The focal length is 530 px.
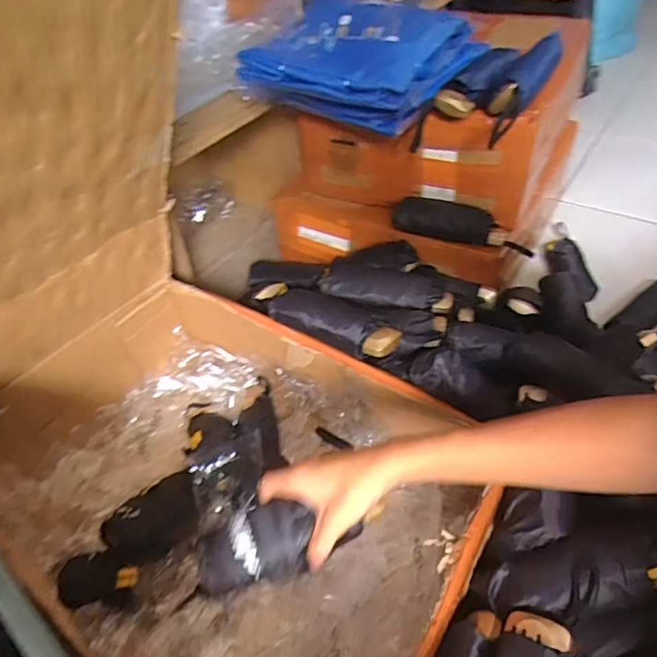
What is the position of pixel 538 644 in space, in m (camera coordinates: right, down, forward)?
(0.158, 0.238, 0.399)

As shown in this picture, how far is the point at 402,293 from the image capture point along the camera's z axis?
0.721 m

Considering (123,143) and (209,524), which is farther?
(209,524)

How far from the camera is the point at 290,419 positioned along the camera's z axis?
2.601 feet

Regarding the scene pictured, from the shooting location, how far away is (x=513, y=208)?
0.850 m

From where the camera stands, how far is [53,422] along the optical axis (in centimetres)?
70.9

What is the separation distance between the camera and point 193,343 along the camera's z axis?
83.5 cm

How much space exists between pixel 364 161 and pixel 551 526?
1.892 ft

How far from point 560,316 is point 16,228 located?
0.732 metres

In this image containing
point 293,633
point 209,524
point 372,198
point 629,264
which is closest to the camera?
point 293,633

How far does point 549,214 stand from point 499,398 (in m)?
0.662

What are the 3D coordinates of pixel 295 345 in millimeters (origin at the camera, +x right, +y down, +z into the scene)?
(-42, 21, 676)

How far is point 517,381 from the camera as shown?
58.3 cm

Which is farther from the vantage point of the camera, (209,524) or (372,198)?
(372,198)

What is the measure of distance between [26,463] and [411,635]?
51.3cm

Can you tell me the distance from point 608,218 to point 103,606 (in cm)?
111.8

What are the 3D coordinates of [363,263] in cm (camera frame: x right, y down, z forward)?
(5.1, -9.4, 76.4)

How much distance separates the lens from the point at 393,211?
0.855 meters

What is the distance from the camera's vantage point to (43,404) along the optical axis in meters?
0.696

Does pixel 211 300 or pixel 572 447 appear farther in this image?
pixel 211 300

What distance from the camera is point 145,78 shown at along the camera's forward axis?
495mm

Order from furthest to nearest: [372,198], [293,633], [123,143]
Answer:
[372,198], [293,633], [123,143]

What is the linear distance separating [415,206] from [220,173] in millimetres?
502
